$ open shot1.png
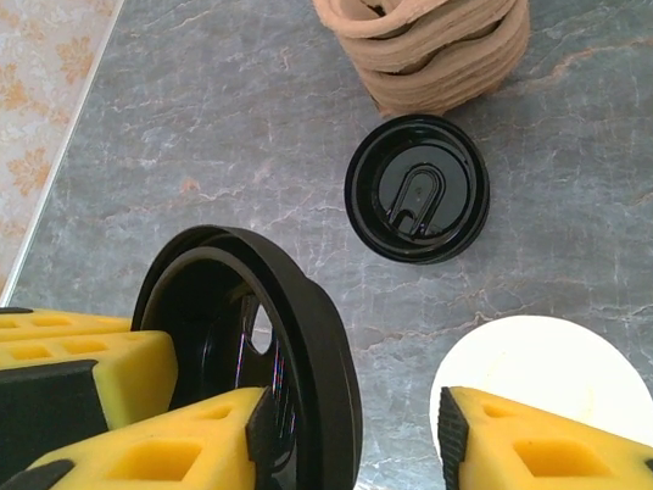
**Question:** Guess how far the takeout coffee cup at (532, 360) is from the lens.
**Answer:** about 19.8 cm

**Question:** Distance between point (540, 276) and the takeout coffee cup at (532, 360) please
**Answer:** about 11.9 cm

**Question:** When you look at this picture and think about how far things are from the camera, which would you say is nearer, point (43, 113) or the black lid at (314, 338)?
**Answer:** the black lid at (314, 338)

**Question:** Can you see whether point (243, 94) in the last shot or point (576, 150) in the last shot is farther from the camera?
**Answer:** point (243, 94) in the last shot

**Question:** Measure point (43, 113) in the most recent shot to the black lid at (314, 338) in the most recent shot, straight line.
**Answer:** about 59.1 cm

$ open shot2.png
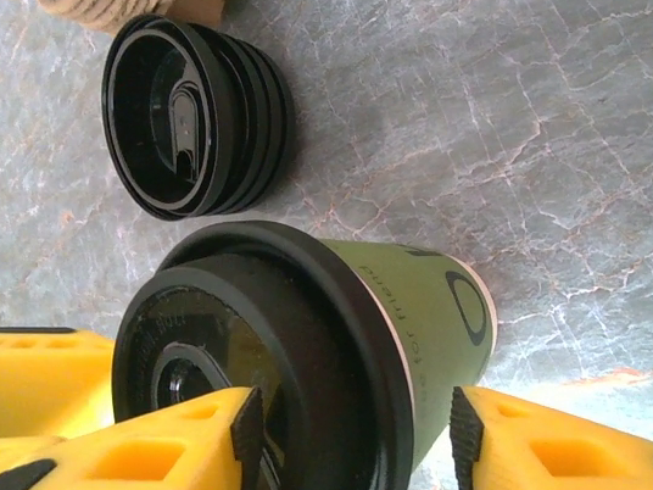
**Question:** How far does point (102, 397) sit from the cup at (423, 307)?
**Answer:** about 10.8 cm

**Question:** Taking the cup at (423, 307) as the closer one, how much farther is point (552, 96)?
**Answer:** about 4.3 cm

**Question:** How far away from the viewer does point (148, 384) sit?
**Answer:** about 12.9 cm

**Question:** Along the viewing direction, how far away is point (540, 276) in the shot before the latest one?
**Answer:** about 30.1 cm

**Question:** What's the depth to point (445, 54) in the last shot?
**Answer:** about 19.4 cm

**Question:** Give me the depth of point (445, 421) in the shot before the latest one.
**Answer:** about 8.9 cm

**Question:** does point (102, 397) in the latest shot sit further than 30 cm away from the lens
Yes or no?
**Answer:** no

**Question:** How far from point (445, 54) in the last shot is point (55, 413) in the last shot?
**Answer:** about 19.4 cm

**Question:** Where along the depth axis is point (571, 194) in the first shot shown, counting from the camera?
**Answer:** about 30.1 cm

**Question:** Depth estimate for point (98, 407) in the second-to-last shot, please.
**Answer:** about 10.8 cm

